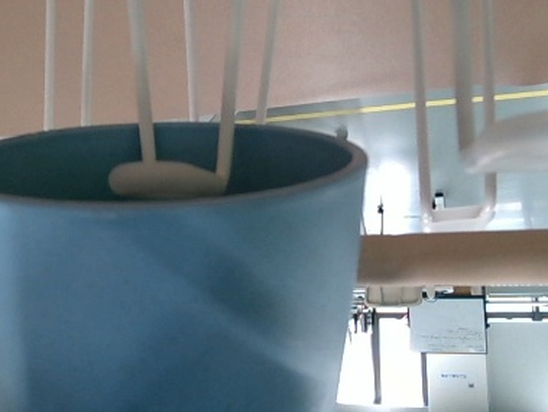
The surface at column 133, row 236 is how far from the camera? Use centimeters.

7.8

please estimate depth for the surface at column 153, row 211
Use centimeters.

7.8

From the camera, how far is the surface at column 323, row 58? Use centimeters.

40.6

What's the depth to the surface at column 540, row 5? Use centimeters.

34.7

How far is the surface at column 288, row 146 from me, looking through this camera? Use centimeters.

13.2

